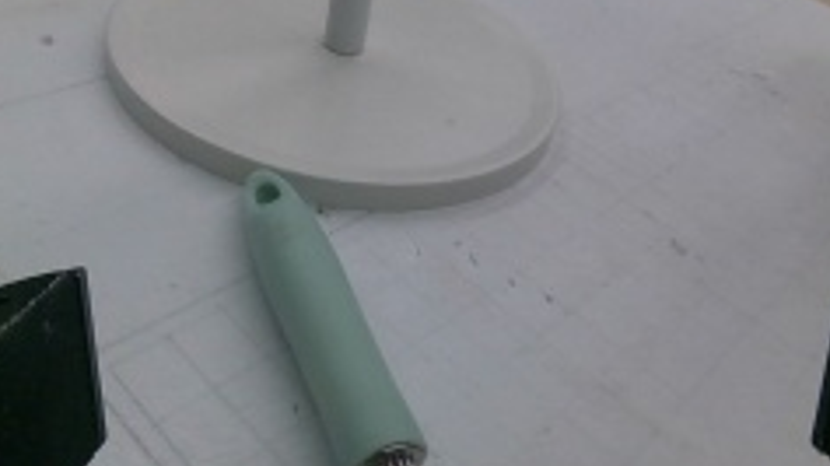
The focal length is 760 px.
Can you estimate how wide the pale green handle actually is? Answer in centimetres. approx. 2.2 cm
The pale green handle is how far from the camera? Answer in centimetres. approx. 18.9 cm
